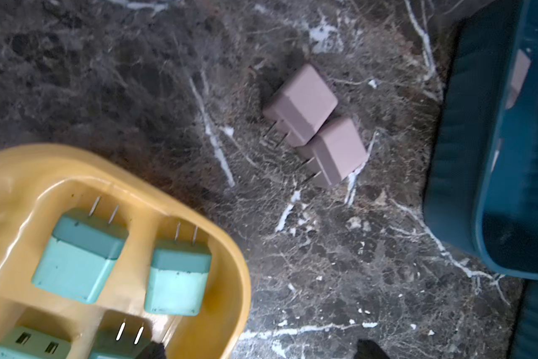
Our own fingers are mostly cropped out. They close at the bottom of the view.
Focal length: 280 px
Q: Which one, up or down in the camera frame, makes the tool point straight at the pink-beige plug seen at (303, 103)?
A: Up.
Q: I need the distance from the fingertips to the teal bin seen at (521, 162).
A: ~37.9 cm.
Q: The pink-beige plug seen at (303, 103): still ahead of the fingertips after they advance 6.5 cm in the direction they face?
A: Yes.
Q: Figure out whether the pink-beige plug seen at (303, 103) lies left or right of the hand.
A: Right.
